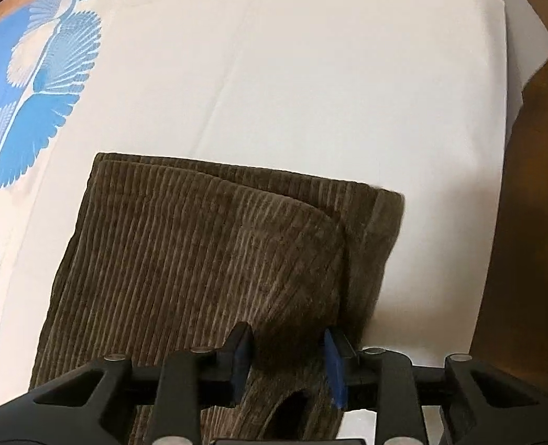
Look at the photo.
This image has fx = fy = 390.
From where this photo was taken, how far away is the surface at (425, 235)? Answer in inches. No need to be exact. About 7 in.
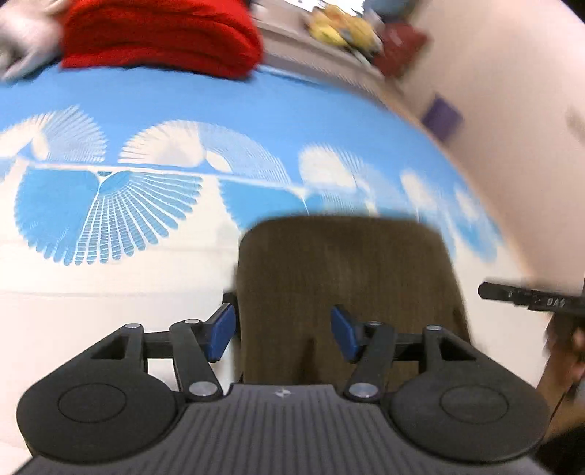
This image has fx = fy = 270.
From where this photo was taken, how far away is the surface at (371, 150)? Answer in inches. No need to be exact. About 26 in.
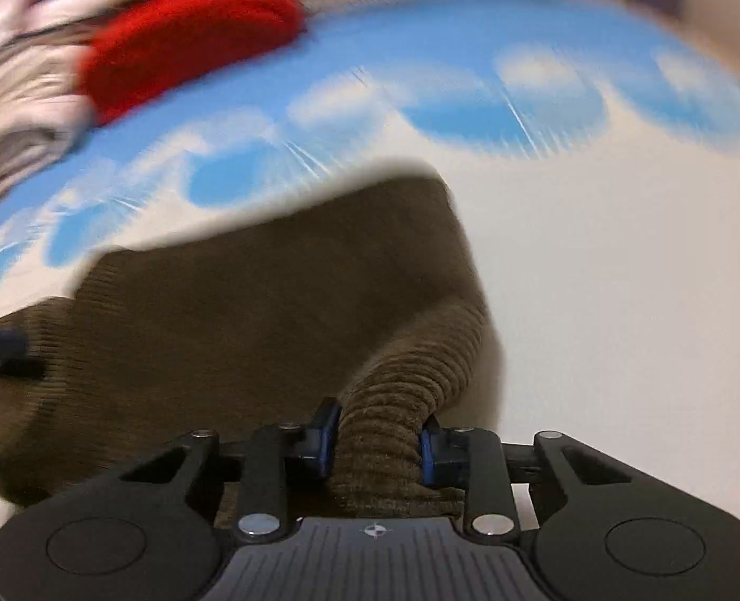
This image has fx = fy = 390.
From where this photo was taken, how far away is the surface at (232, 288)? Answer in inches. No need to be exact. About 9 in.
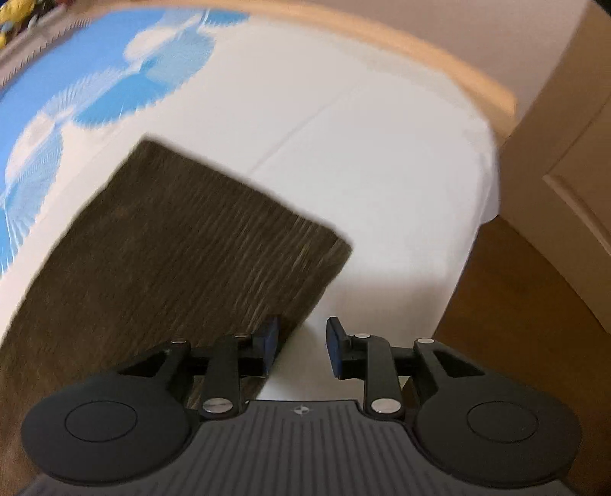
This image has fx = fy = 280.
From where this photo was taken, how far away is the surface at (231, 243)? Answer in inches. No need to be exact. About 8 in.
